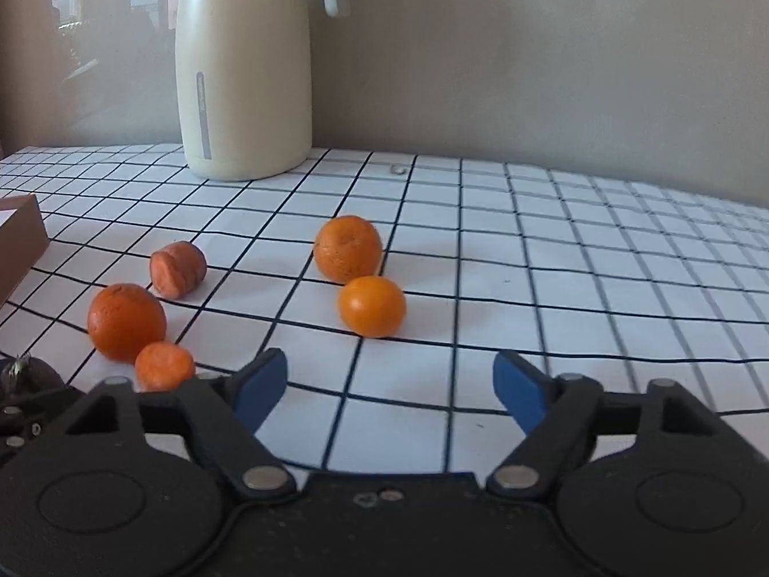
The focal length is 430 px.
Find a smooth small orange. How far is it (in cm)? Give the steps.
Pixel: (372, 305)
Edges: (337, 306), (406, 306)
Size in the image = 406 - 337 = 69 px
True size ≈ 3.5 cm
Distance from the camera = focal length · true size / size in the image = 430 · 3.5 / 69 = 21.8 cm
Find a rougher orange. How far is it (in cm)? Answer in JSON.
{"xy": [347, 248], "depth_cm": 23.6}
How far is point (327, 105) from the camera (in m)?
0.456
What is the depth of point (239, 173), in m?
0.371
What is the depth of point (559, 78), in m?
0.404
